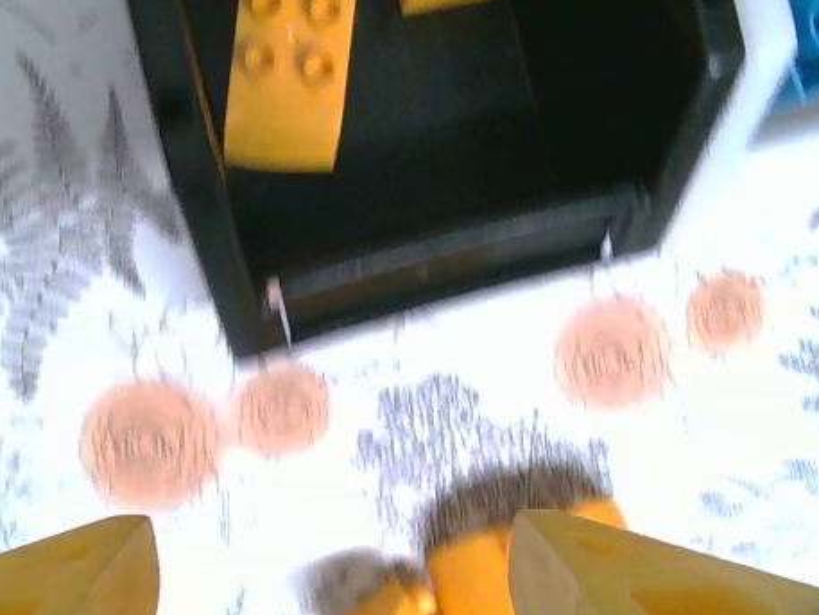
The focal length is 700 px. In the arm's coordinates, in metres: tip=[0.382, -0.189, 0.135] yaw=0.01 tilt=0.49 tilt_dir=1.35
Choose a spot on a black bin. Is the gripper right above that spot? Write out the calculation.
Black bin: at (192, 216)
Where the gripper would land: (282, 412)
Error right in the image ≈ -0.022 m
Error up in the image ≈ 0.049 m
Image right, in the arm's axes = (cos(yaw), sin(yaw)) = (cos(0.01), sin(0.01)) = (1.000, 0.010)
Image up, in the arm's axes = (-sin(yaw), cos(yaw)) = (-0.010, 1.000)
Move = error right × image right + error up × image up = -0.022 × (1.000, 0.010) + 0.049 × (-0.010, 1.000) = (-0.022, 0.049) m
Target = tip + move = (0.382, -0.189) + (-0.022, 0.049) = (0.360, -0.140) m
Distance to move = √((-0.022)² + 0.049²) = 0.054 m
Lined up (within 0.02 m)? 0.054 ≥ 0.02, so no
